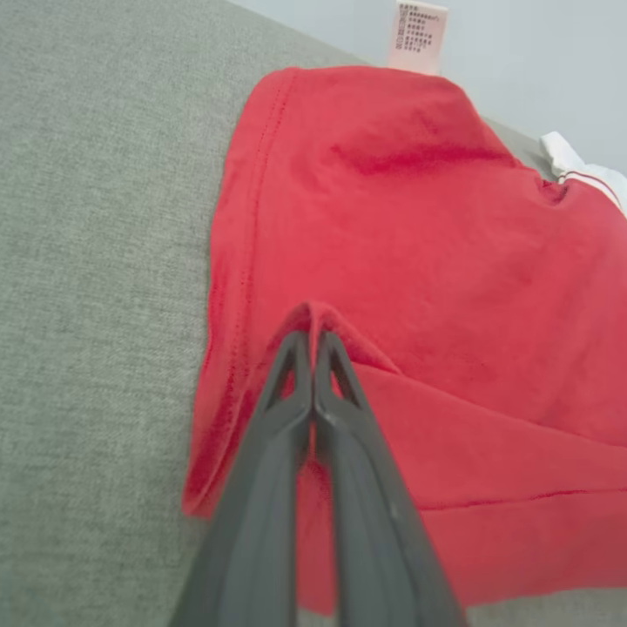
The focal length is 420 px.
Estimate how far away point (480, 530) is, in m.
0.14
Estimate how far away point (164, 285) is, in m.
0.14
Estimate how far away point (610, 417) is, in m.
0.20
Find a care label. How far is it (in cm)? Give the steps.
Location: (416, 36)
Opposite edges: (392, 32), (443, 41)
Apparent size = √((443 − 392)² + (41 − 32)²) = 52 px
Actual size ≈ 2.5 cm
Distance from the camera = focal length × actual size / apparent size = 420 × 2.5 / 52 = 20.2 cm
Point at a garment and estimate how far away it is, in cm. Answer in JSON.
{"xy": [477, 306], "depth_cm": 19.0}
